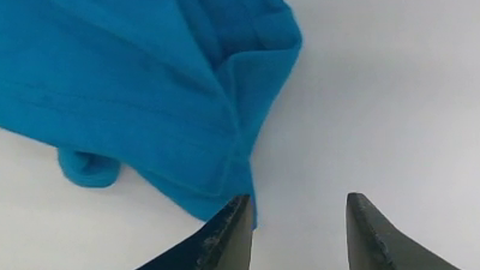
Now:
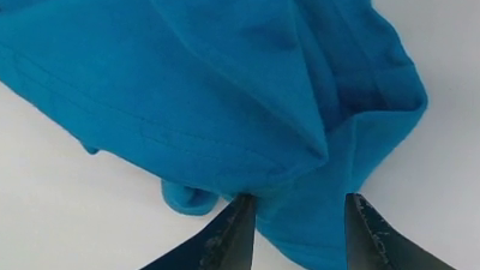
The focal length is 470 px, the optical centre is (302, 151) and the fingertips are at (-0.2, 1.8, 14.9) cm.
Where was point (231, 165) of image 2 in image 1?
[123, 123]
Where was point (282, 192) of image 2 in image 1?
[185, 148]
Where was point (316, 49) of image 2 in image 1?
[193, 2]
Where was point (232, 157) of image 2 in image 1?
[122, 115]
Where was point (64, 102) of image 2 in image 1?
out of view
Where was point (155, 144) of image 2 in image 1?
[37, 109]
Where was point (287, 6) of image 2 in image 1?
out of view
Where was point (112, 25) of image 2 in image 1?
out of view
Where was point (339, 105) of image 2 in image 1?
[222, 54]
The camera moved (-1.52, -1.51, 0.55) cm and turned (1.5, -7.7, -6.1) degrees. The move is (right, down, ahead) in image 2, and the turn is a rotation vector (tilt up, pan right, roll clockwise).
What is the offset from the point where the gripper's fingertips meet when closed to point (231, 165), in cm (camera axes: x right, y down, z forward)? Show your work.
In image 1: (123, 123)
Lens distortion: small
With the camera's turn undone = (123, 123) rotated by (-1.5, 7.7, 6.1) degrees = (195, 121)
Parallax in y = 121 - 165 = -44 px
Pixels from centre = 121 - 151 = -30 px
Depth = (focal length * move down - pixels from centre * move ahead) / parallax = (470 * (-1.51) - (-30) * 0.55) / (-44) = (-709.7 - (-16.5)) / (-44) = -693.2 / (-44) = 15.8 cm
Right of the camera = (x - centre x) * depth / focal length = (231 - 302) * 15.8 / 470 = -2.4 cm
Down from the camera = (y - centre y) * depth / focal length = (165 - 151) * 15.8 / 470 = 0.5 cm
Offset = (right, down, depth) - fingertips = (-2.4, 0.5, 15.8) - (-0.2, 1.8, 14.9) = (-2.2, -1.3, 0.9) cm
Between the fingers? no
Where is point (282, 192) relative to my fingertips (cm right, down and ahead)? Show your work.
In image 1: (185, 148)
Lens distortion: small
With the camera's turn undone = (185, 148) rotated by (-1.5, 7.7, 6.1) degrees = (250, 151)
Parallax in y = 151 - 192 = -41 px
Pixels from centre = 151 - 151 = 0 px
Depth = (focal length * move down - pixels from centre * move ahead) / parallax = (470 * (-1.51) - 0 * 0.55) / (-41) = (-709.7 - 0) / (-41) = -709.7 / (-41) = 17.3 cm
Right of the camera = (x - centre x) * depth / focal length = (282 - 302) * 17.3 / 470 = -0.7 cm
Down from the camera = (y - centre y) * depth / focal length = (192 - 151) * 17.3 / 470 = 1.5 cm
Offset = (right, down, depth) - fingertips = (-0.7, 1.5, 17.3) - (-0.2, 1.8, 14.9) = (-0.5, -0.3, 2.4) cm
Between the fingers? no
